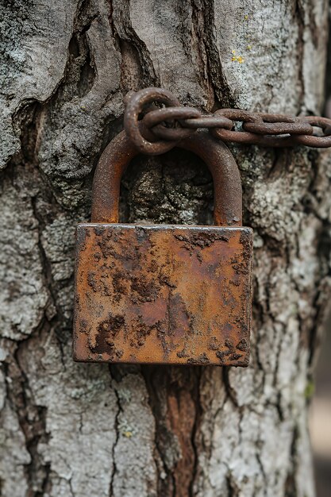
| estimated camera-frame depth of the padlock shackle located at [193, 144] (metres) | 0.24 |
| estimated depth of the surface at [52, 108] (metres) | 0.25 |
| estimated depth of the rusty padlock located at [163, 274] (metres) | 0.24 |
